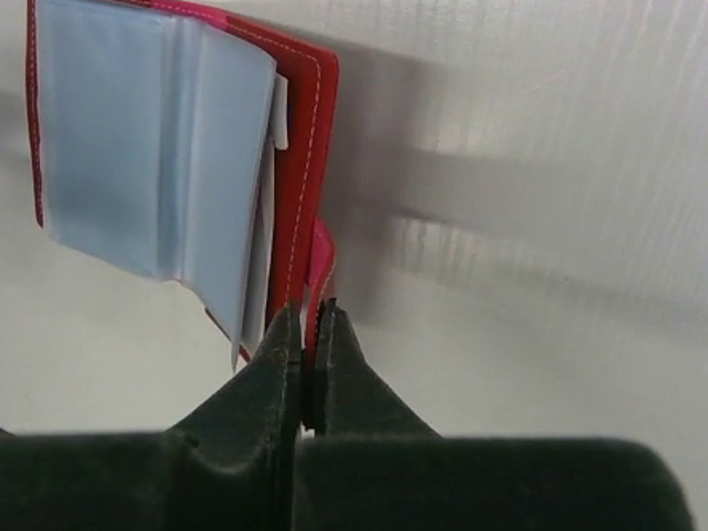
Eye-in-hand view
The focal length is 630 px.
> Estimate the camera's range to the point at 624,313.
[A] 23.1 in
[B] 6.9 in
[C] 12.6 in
B
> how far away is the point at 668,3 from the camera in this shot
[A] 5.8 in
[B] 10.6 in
A
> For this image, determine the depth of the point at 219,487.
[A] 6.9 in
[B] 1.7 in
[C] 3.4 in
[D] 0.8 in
B
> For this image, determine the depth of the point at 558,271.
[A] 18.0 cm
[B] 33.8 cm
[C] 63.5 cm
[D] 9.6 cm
A
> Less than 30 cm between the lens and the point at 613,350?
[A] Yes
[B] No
A
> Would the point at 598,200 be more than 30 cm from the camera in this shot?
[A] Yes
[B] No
B
